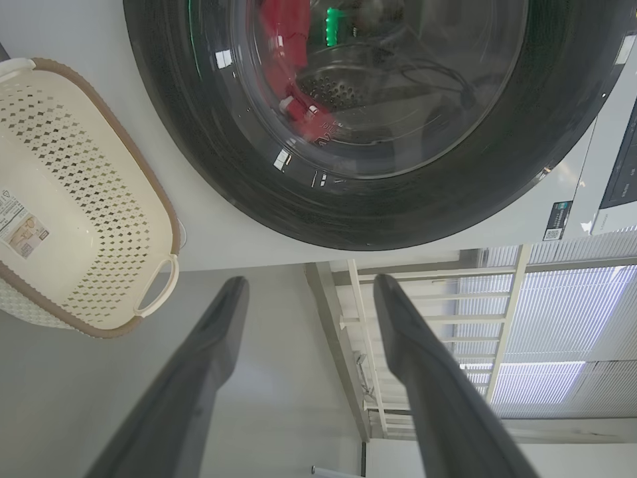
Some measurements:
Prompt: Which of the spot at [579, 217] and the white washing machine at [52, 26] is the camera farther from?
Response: the spot at [579, 217]

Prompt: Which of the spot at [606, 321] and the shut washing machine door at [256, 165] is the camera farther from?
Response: the spot at [606, 321]

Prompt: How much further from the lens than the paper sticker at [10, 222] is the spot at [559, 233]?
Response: approximately 6.6 cm

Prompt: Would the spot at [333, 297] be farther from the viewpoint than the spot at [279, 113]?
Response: yep

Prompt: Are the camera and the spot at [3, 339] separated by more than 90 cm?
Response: nope

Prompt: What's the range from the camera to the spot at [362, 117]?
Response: approximately 46.0 cm

